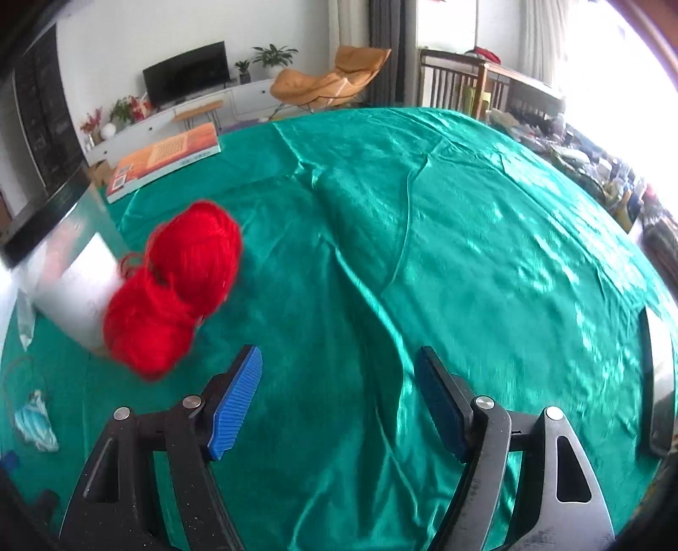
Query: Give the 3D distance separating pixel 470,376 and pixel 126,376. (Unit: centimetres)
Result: Somewhere around 21.4 centimetres.
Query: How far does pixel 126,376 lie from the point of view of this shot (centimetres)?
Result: Its depth is about 12.3 centimetres.
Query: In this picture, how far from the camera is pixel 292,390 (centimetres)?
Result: Approximately 12.4 centimetres.
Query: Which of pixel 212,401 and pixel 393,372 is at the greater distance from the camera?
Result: Pixel 393,372 lies farther out.
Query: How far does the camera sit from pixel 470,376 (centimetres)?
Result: About 12.2 centimetres.
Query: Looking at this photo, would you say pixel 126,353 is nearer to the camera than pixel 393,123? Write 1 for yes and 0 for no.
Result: 1
